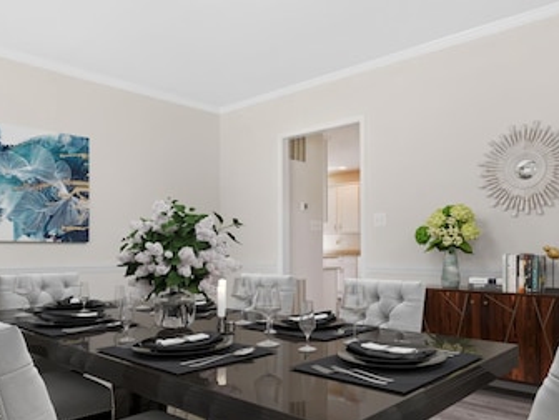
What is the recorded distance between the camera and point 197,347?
1455 mm

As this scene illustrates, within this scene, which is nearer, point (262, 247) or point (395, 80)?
point (395, 80)

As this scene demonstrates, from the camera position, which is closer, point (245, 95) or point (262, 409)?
point (262, 409)

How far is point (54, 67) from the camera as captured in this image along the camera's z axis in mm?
4117

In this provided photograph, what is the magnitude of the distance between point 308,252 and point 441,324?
229 centimetres

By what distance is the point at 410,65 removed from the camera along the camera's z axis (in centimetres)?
432

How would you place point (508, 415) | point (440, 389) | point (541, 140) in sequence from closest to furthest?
point (440, 389) → point (508, 415) → point (541, 140)

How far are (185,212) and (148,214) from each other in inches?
118

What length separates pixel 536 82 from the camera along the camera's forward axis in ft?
12.3

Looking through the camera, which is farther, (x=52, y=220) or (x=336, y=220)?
(x=336, y=220)

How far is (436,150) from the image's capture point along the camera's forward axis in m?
4.14

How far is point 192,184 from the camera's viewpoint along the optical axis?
5.31m

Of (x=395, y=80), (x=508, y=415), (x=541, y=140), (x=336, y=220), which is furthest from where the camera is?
(x=336, y=220)

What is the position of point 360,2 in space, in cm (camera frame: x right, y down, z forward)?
(49, -133, 347)

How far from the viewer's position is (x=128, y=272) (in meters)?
1.87

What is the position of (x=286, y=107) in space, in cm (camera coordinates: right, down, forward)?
(4, -100, 511)

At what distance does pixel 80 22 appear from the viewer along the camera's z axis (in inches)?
135

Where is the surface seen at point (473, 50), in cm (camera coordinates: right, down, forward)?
(138, -114, 403)

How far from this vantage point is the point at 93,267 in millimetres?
4305

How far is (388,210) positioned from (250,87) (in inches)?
72.7

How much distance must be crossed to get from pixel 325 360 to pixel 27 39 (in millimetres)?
3464

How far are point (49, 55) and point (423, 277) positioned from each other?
3.52 meters

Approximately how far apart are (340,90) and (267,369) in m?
3.73
